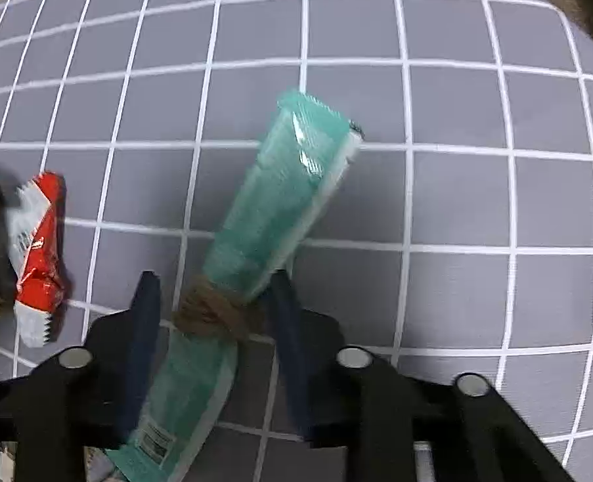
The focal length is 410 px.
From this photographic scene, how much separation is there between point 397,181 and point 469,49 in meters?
0.061

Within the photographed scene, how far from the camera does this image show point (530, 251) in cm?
12.3

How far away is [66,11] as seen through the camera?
0.540 feet

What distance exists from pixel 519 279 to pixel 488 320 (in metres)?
0.017

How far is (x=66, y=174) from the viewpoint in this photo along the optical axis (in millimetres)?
152

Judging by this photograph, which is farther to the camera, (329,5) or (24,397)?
(329,5)

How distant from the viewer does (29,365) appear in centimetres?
14.5

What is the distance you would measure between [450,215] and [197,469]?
0.410ft

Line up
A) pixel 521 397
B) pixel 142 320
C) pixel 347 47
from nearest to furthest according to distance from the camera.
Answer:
pixel 142 320 → pixel 521 397 → pixel 347 47

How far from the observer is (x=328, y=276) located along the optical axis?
133mm

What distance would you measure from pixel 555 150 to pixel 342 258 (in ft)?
0.292

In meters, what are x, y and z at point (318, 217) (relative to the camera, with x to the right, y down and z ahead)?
(0.007, -0.008, 0.130)

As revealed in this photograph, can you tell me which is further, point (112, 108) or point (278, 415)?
point (112, 108)

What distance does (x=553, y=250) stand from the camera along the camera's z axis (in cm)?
12.1

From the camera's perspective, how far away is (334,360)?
8.7 cm

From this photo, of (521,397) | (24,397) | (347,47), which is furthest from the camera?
(347,47)

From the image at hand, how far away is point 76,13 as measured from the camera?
16.3 centimetres

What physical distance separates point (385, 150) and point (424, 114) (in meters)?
0.020

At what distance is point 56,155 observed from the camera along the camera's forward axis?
0.506ft

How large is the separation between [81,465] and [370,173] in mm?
117

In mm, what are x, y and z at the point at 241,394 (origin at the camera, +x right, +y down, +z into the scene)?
(-17, 53, 132)

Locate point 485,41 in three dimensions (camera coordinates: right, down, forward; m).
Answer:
(0.078, -0.072, 0.132)

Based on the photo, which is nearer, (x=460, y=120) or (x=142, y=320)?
(x=142, y=320)
